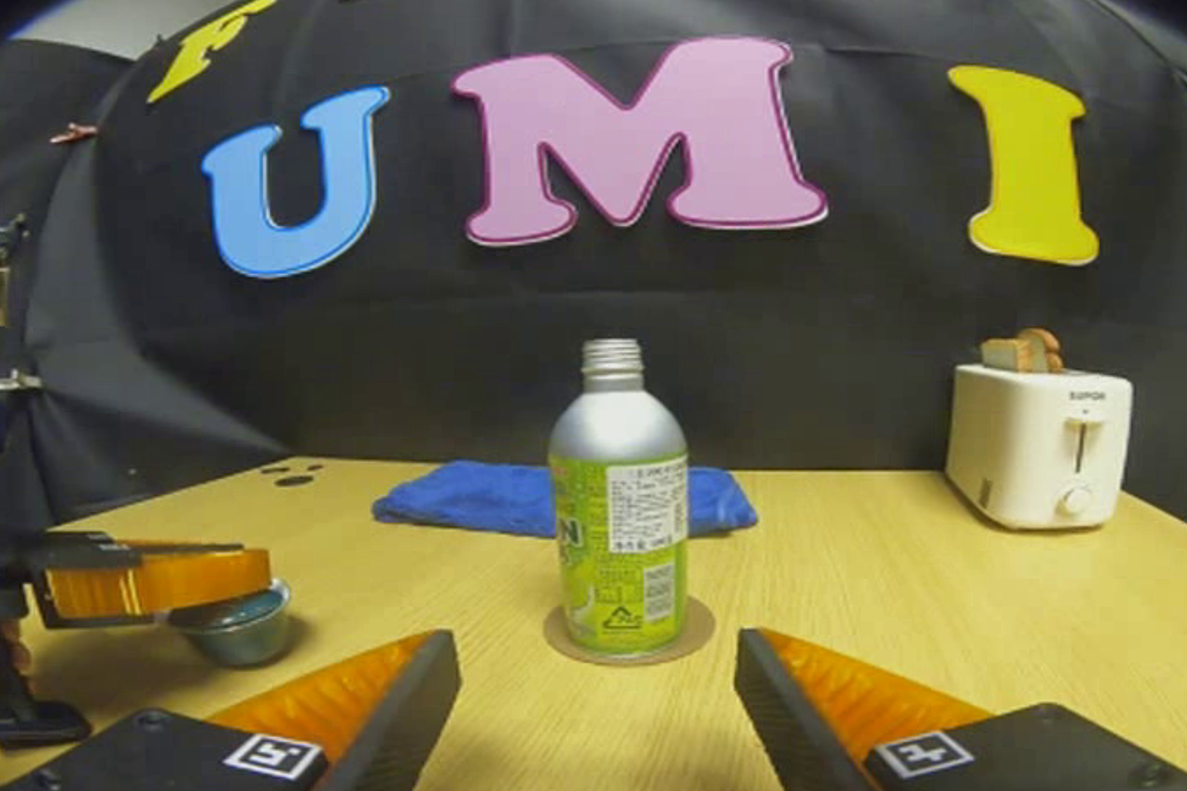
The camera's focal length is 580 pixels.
What's the grasp width for the bottle seen at column 614, row 444? (in inches) Round it.
The breadth of the bottle seen at column 614, row 444 is about 2 inches.

The bottle seen at column 614, row 444 and the white toaster seen at column 1042, row 421: which one is nearer to the camera?
Comparing the bottle seen at column 614, row 444 with the white toaster seen at column 1042, row 421, the nearer to the camera is the bottle.

